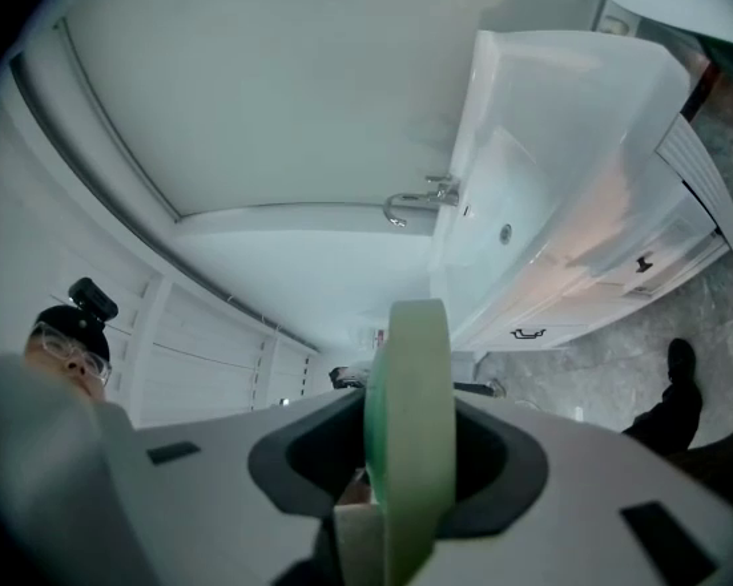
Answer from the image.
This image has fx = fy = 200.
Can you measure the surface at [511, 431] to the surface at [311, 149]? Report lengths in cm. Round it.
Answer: 98 centimetres.
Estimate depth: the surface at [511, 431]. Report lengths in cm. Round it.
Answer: 6 centimetres.
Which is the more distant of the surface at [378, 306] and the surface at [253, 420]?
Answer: The surface at [378, 306].
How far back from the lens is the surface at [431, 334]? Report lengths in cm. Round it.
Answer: 9 centimetres.
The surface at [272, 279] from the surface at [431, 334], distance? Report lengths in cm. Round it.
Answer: 170 centimetres.
